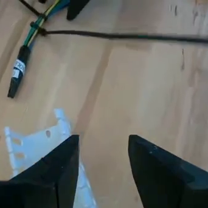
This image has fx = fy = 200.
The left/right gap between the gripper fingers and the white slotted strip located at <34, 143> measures 2.3 in to the left.
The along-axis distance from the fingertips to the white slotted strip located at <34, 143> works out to 3.3 in.
